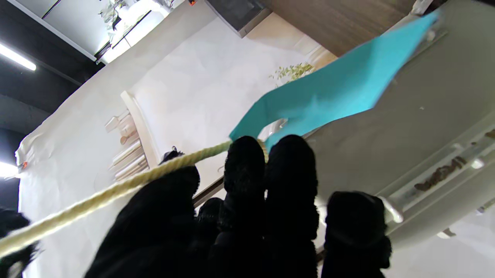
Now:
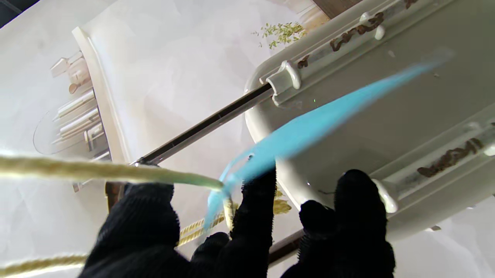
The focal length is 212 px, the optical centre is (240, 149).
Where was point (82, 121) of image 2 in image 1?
[133, 166]
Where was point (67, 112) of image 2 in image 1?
[120, 160]
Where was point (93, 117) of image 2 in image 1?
[141, 162]
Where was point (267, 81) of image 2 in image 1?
moved
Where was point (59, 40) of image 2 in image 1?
[111, 102]
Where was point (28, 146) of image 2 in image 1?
[89, 192]
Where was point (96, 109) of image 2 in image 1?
[143, 156]
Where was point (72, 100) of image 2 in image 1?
[123, 150]
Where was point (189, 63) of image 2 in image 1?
[217, 108]
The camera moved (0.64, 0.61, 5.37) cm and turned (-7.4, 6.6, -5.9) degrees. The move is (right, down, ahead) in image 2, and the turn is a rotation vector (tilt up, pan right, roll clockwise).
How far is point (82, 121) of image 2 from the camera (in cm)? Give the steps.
Same point in image 1: (133, 166)
Lens distortion: small
With the camera's turn undone = (133, 166) rotated by (7.4, -6.6, 5.9) degrees = (100, 126)
Parallax in x = 100 - 82 = 18 px
Pixels from centre = 100 - 240 = -140 px
Depth = (focal length * move right - pixels from centre * move ahead) / parallax = (212 * 0.64 - (-140) * 5.37) / 18 = (135.68 - (-751.8)) / 18 = 887.48 / 18 = 49.3 cm
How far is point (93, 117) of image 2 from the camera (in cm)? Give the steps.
Same point in image 1: (141, 162)
Lens distortion: small
With the camera's turn undone = (141, 162) rotated by (7.4, -6.6, 5.9) degrees = (110, 122)
Parallax in x = 110 - 93 = 17 px
Pixels from centre = 110 - 240 = -130 px
Depth = (focal length * move right - pixels from centre * move ahead) / parallax = (212 * 0.64 - (-130) * 5.37) / 17 = (135.68 - (-698.1)) / 17 = 833.78 / 17 = 49.0 cm
